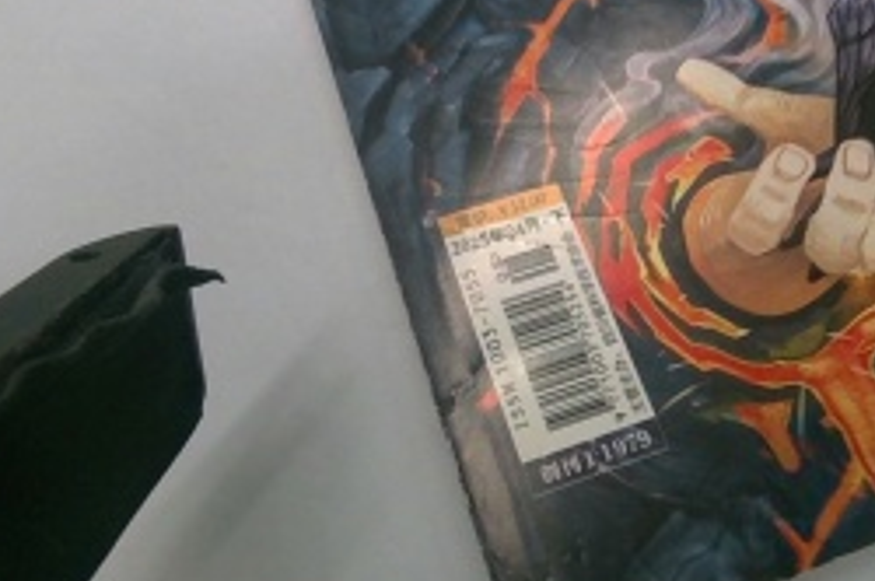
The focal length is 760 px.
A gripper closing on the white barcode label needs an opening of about 2.1 cm.
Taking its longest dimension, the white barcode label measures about 4.7 cm.
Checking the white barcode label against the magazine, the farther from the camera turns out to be the magazine.
